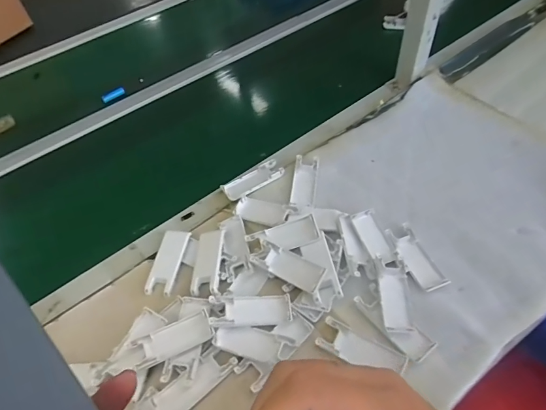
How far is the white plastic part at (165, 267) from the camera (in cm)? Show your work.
Edges: (172, 230), (150, 294)
Actual size ≈ 10.0 cm
Size in pixels = √((172 − 150)² + (294 − 230)²) = 68 px
Focal length ≈ 380 px
Depth = focal length × actual size / size in pixels = 380 × 10.0 / 68 = 55.9 cm
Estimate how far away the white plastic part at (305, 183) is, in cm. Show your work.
Edges: (301, 155), (294, 204)
Actual size ≈ 8.2 cm
Size in pixels = √((301 − 294)² + (204 − 155)²) = 49 px
Depth = focal length × actual size / size in pixels = 380 × 8.2 / 49 = 63.6 cm
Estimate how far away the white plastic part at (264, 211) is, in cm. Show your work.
Edges: (235, 207), (286, 217)
Actual size ≈ 8.0 cm
Size in pixels = √((286 − 235)² + (217 − 207)²) = 52 px
Depth = focal length × actual size / size in pixels = 380 × 8.0 / 52 = 58.5 cm
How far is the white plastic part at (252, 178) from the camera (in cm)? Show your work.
Edges: (226, 196), (282, 167)
Actual size ≈ 10.6 cm
Size in pixels = √((282 − 226)² + (196 − 167)²) = 63 px
Depth = focal length × actual size / size in pixels = 380 × 10.6 / 63 = 63.9 cm
